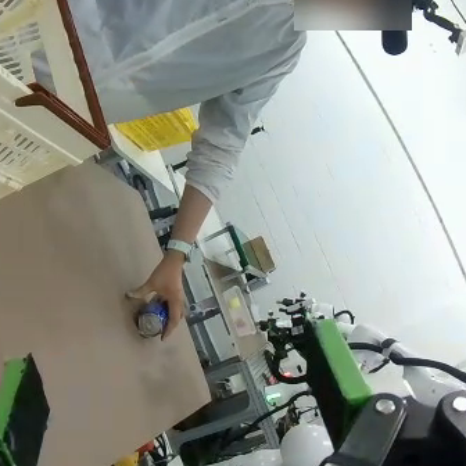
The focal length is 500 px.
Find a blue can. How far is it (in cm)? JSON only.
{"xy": [154, 311], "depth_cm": 100.2}
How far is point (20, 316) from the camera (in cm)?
60.4
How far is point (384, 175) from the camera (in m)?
4.192
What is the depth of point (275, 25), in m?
0.919
